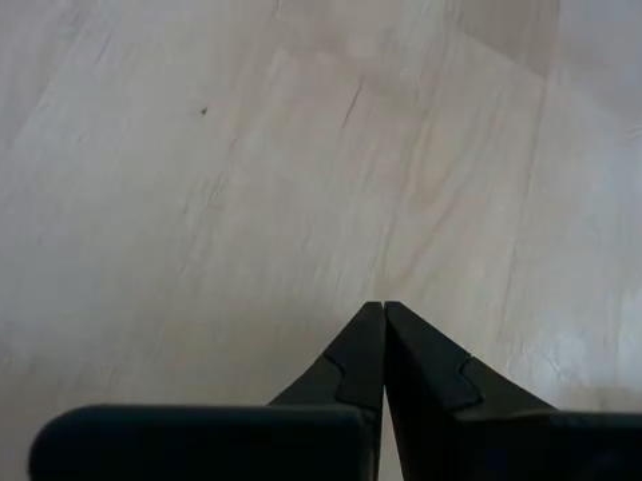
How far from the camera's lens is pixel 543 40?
167 mm

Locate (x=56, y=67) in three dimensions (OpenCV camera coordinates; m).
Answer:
(-0.068, -0.044, 0.113)

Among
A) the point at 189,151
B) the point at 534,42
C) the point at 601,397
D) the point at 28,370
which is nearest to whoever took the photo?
the point at 28,370

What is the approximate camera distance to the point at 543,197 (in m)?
0.15

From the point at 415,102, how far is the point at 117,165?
9.3cm

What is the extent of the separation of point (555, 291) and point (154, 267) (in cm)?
12.8

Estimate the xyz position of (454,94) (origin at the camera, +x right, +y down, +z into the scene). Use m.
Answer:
(0.046, -0.051, 0.148)

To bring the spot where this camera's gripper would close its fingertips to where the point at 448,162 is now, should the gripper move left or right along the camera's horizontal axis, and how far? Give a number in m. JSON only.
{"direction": "right", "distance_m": 0.028}

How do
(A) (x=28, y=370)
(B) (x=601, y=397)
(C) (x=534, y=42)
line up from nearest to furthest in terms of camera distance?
(A) (x=28, y=370) → (B) (x=601, y=397) → (C) (x=534, y=42)

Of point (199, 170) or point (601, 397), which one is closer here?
point (199, 170)

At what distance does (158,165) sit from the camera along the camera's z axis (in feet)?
0.38

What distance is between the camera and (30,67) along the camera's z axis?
112 millimetres

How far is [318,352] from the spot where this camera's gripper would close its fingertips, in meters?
0.02

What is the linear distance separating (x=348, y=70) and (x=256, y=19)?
32mm

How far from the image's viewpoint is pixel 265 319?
0.12m

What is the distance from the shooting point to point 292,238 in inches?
4.80

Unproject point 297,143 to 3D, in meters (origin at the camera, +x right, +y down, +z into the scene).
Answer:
(-0.007, -0.028, 0.128)

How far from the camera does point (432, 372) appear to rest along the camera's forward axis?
68 millimetres

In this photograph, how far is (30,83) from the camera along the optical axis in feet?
0.36

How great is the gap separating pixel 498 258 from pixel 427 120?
0.05 metres

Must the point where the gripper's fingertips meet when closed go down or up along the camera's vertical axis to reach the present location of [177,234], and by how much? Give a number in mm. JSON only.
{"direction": "up", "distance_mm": 22}

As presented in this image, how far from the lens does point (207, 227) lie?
116mm

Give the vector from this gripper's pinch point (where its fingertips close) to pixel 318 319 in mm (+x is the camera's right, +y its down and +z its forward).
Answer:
(-15, 2, 11)

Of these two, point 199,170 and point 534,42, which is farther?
point 534,42

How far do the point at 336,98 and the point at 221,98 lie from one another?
35 mm

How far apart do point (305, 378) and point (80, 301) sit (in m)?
0.07

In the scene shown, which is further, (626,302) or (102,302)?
(626,302)
